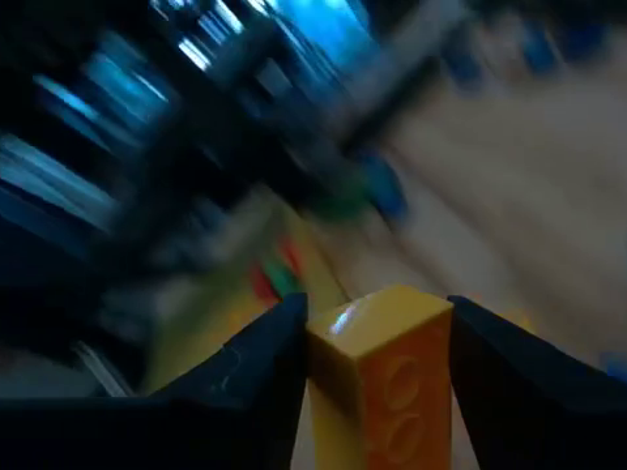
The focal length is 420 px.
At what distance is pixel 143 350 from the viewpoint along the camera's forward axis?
0.643m

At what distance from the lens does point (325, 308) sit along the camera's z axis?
45.3 cm

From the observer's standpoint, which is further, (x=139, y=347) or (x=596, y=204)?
(x=139, y=347)

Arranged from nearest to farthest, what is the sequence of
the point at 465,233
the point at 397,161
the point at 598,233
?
1. the point at 598,233
2. the point at 465,233
3. the point at 397,161

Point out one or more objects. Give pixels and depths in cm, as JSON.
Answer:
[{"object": "yellow brick", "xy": [378, 368], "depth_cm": 8.4}]

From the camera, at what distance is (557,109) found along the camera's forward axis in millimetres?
398

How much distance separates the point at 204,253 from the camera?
0.654 meters

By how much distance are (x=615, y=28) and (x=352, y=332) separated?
1.592 ft

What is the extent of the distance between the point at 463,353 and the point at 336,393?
2.8cm

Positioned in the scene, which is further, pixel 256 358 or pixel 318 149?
pixel 318 149

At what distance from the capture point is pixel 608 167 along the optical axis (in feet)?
1.067

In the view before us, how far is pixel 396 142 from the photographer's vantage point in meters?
0.564

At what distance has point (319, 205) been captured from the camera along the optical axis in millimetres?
551

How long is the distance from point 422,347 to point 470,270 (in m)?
0.297

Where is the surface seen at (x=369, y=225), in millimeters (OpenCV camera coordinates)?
(64, -11, 477)

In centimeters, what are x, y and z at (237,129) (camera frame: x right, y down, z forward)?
(-9.7, -13.5, 55.3)

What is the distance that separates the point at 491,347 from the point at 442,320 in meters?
0.017

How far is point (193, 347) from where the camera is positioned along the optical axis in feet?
1.986
